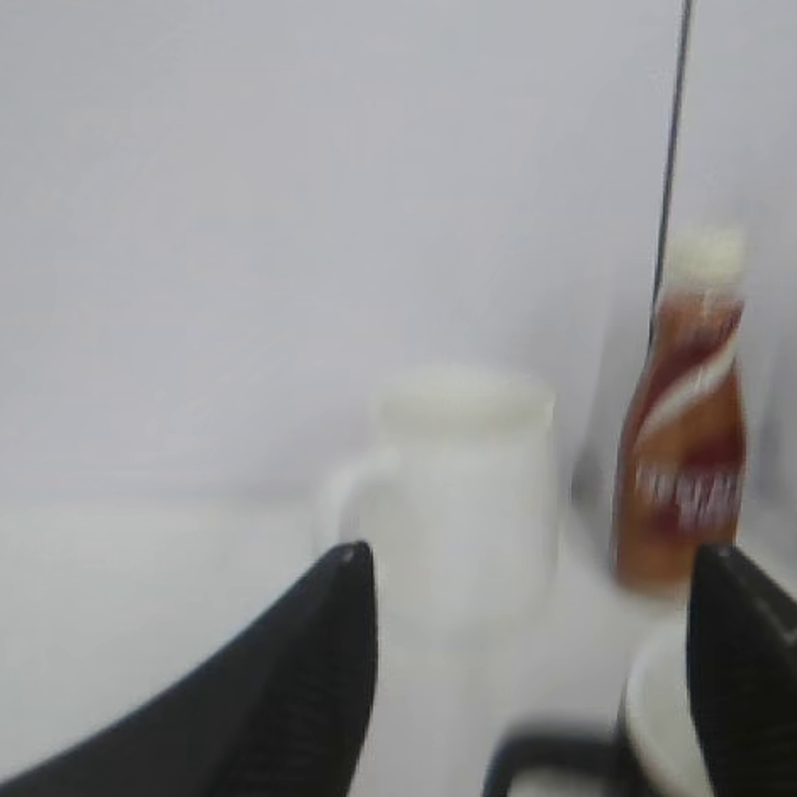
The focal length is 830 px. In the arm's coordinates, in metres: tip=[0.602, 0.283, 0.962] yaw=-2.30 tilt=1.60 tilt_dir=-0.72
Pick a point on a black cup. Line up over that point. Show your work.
Black cup: at (650, 767)
Going straight down, the gripper lands: below the picture
Gap right in the picture ≈ 0.030 m
Gap up in the picture ≈ 0.040 m
Picture right, in the arm's axes = (cos(yaw), sin(yaw)) = (cos(-2.30), sin(-2.30)) = (-0.666, -0.746)
Picture up, in the arm's axes = (-sin(yaw), cos(yaw)) = (0.746, -0.666)
Move = gap right · picture right + gap up · picture up = 0.030 · (-0.666, -0.746) + 0.040 · (0.746, -0.666) = (0.010, -0.049) m
Goal = tip + move = (0.602, 0.283) + (0.010, -0.049) = (0.612, 0.234) m
Distance to move = √(0.010² + (-0.049)²) = 0.050 m
Lined up to begin with (within 0.02 m)? 0.050 ≥ 0.02, so no
